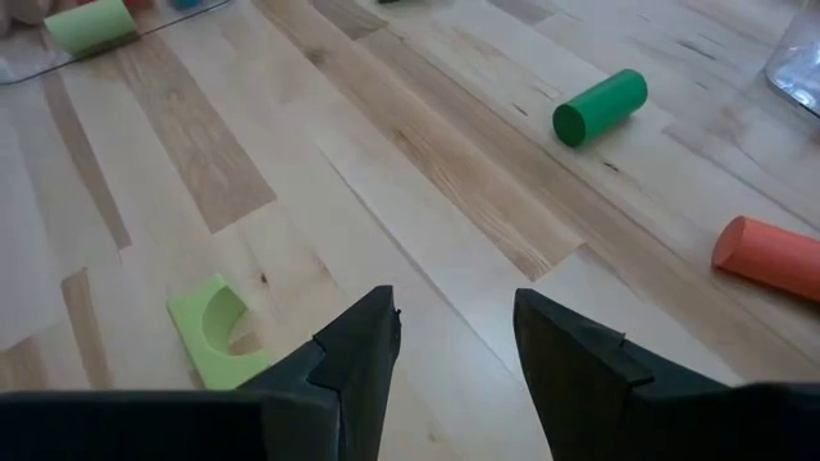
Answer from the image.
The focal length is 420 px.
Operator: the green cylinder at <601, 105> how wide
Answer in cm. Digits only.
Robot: 3
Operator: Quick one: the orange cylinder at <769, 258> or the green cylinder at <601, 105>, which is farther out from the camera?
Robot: green cylinder
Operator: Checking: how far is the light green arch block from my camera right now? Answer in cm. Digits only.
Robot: 20
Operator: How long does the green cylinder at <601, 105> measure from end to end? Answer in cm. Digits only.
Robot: 7
